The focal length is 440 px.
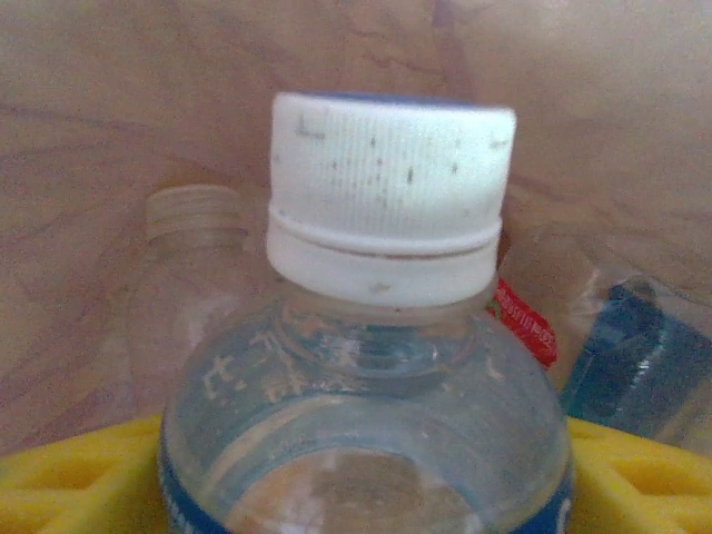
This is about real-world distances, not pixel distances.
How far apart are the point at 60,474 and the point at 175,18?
0.304ft

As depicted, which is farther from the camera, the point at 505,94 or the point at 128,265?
the point at 128,265

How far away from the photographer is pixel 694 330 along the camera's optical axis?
13.1 centimetres

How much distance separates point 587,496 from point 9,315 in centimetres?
16.5

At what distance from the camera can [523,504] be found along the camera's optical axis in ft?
0.206

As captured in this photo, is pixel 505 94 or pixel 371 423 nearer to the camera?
pixel 371 423

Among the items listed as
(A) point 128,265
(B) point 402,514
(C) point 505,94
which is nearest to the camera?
(B) point 402,514

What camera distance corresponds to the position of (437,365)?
69mm

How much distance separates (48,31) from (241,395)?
0.082 meters

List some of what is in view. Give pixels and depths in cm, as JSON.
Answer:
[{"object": "white-capped bottle", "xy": [379, 379], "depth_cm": 6.7}]

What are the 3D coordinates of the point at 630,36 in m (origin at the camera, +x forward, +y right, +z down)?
(0.089, 0.056, -0.047)

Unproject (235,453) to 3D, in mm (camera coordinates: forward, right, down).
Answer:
(65, -18, 28)

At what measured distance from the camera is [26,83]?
0.307 ft

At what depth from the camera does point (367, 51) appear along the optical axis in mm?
113

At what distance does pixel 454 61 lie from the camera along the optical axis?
113 millimetres

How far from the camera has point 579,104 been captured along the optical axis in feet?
0.360

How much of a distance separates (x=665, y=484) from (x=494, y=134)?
6.3cm

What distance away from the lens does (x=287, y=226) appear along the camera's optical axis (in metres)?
0.067
